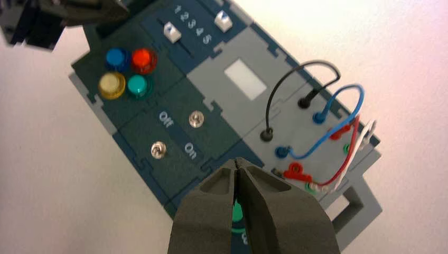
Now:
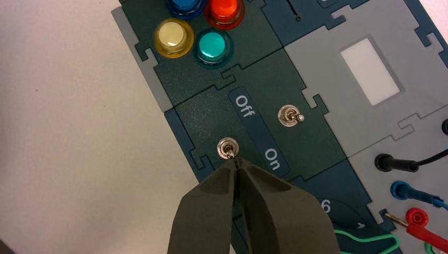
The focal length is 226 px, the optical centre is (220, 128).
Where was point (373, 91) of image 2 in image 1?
[250, 91]
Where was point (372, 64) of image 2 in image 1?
[245, 74]
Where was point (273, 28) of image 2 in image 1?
[177, 65]
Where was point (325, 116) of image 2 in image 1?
[221, 113]
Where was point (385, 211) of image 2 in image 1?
[274, 169]
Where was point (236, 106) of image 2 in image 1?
[160, 120]
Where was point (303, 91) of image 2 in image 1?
[203, 100]
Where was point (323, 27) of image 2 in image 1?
[209, 57]
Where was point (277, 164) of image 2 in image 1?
[194, 153]
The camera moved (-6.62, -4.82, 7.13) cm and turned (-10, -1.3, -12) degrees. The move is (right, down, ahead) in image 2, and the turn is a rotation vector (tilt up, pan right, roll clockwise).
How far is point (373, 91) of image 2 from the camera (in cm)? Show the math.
Same point in image 1: (250, 91)
Lens distortion: small
With the camera's turn undone = (250, 91) rotated by (10, 1.3, 12) degrees = (268, 57)
Shift in x = 268 - 373 = -105 px
Pixels from centre = 268 - 220 = 48 px
Depth = (focal length · move right - pixels from centre · move ahead) / shift = (226 · (-6.62) - 48 · 7.13) / (-105) = (-1496.12 - 342.24) / (-105) = -1838.36 / (-105) = 17.5 cm
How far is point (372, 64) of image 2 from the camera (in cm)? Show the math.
Same point in image 1: (245, 74)
Lens distortion: small
With the camera's turn undone = (245, 74) rotated by (10, 1.3, 12) degrees = (267, 38)
Shift in x = 267 - 372 = -105 px
Pixels from centre = 267 - 220 = 47 px
Depth = (focal length · move right - pixels from centre · move ahead) / shift = (226 · (-6.62) - 47 · 7.13) / (-105) = (-1496.12 - 335.11) / (-105) = -1831.23 / (-105) = 17.4 cm
